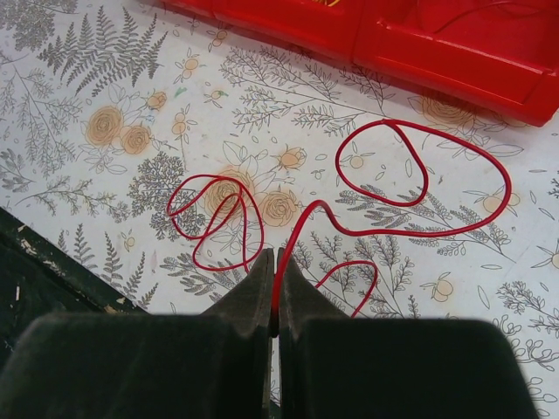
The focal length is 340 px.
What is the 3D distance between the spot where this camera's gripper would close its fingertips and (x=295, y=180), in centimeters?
11.0

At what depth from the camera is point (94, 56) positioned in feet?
1.102

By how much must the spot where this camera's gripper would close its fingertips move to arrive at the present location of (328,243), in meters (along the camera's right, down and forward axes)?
(0.035, 0.002, 0.084)

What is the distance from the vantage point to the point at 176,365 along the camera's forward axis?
3.1 centimetres

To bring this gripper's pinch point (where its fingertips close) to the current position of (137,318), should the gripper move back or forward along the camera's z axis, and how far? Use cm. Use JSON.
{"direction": "back", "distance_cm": 11.5}

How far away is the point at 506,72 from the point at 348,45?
0.305ft

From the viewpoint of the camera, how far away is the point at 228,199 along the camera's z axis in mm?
261

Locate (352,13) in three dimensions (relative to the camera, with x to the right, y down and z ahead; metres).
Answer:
(0.045, -0.123, 0.209)

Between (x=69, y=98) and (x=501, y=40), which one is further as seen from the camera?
(x=69, y=98)

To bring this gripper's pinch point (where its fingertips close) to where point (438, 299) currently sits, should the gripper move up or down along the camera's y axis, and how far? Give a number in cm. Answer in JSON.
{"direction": "down", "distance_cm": 3.4}

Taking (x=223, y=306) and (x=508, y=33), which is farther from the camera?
(x=508, y=33)

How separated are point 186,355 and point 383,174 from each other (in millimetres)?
221

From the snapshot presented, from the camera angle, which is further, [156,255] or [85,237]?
[85,237]

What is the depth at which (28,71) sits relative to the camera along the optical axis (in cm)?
35.8

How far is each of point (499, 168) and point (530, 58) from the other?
0.076 meters

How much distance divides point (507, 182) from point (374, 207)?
0.268 feet

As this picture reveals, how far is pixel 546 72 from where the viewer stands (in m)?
0.176

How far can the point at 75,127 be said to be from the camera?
322 mm

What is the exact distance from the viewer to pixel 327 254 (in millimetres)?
232

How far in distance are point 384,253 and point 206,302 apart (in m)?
0.129

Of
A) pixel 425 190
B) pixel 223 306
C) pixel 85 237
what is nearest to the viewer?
pixel 223 306

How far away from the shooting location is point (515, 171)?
0.211 meters

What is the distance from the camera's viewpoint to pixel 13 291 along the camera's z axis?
0.996 ft

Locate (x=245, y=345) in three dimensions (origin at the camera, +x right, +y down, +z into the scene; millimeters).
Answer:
(-4, 16, 42)

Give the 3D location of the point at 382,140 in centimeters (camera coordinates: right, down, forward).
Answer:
(7.1, -5.0, 23.9)

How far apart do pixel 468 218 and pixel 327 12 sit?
0.159m

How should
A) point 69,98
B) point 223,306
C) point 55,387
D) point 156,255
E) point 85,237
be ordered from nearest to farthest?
1. point 55,387
2. point 223,306
3. point 156,255
4. point 85,237
5. point 69,98
